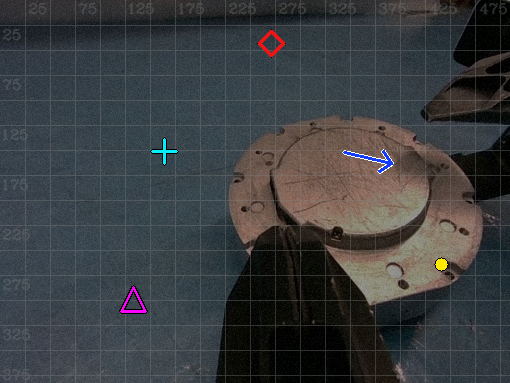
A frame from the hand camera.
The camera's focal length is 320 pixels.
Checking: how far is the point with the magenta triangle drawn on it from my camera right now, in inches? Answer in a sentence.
It's about 4.6 inches away.

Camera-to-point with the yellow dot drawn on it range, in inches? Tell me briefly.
Around 4.0 inches.

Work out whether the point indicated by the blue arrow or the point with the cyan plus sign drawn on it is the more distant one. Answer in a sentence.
The point with the cyan plus sign drawn on it, by depth.

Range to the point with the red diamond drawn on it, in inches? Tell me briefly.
Looks like 16.5 inches.

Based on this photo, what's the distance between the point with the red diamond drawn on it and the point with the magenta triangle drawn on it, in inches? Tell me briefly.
About 15.4 inches apart.

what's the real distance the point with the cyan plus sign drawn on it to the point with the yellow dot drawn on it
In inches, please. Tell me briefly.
6.1 inches

